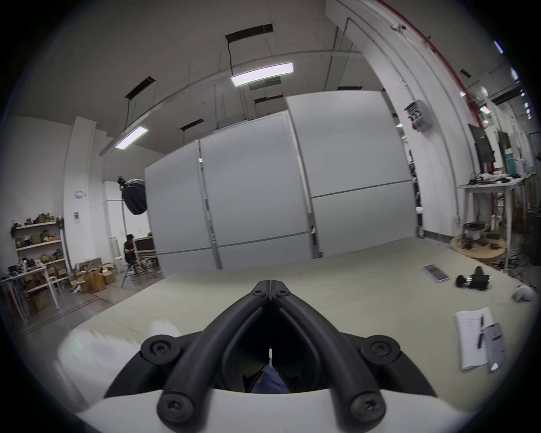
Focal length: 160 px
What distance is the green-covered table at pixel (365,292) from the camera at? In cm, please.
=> Approximately 52.8 centimetres.
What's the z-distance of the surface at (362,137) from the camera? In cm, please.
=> Approximately 132.9 centimetres.
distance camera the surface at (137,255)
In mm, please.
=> Its depth is about 3240 millimetres.
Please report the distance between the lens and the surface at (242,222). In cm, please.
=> 158.0 centimetres.
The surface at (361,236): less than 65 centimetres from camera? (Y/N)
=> N
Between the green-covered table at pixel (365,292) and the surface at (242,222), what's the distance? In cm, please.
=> It comes to 126.8 centimetres.
